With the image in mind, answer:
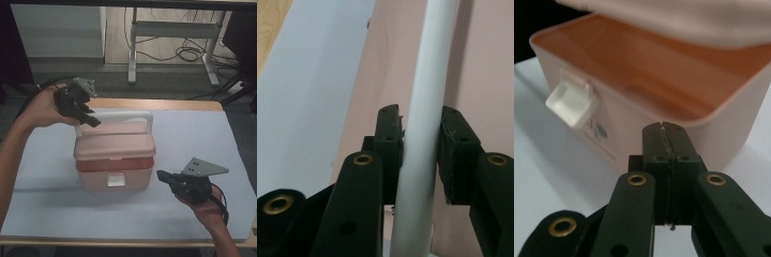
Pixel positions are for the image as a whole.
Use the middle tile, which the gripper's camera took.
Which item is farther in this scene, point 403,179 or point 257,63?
point 257,63

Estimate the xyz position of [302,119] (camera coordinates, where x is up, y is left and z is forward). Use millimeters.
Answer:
(13, 120, 348)

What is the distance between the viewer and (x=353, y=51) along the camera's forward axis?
364mm

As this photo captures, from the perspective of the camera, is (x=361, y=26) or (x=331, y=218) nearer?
(x=331, y=218)

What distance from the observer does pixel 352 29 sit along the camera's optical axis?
37.3cm

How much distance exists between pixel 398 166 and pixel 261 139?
321 millimetres

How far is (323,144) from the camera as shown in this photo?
335mm

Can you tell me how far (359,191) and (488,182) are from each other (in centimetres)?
3.6

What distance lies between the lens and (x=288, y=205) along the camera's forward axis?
2.36 inches

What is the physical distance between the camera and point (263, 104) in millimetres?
362

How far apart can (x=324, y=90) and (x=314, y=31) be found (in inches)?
4.14

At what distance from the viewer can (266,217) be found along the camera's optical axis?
56 mm

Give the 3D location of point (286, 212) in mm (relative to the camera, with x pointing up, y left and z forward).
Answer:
(-20, 24, 57)

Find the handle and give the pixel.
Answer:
(422, 117)

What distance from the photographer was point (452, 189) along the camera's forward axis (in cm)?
7.9

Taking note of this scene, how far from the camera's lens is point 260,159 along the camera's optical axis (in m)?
0.342

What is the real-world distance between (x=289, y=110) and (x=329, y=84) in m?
0.070

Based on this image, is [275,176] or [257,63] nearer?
[275,176]
